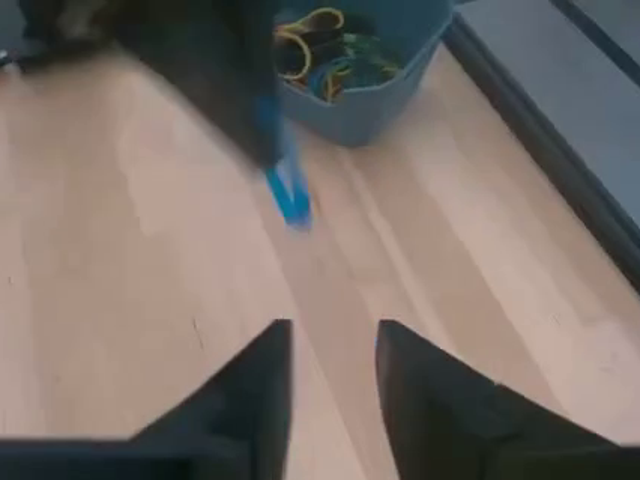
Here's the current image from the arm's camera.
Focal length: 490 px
Should the end effector go left or right so it's aligned with the teal bin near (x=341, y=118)?
right
How deep is the teal bin relative to the fingertips, in the gripper's pointing direction in inches?
12.4
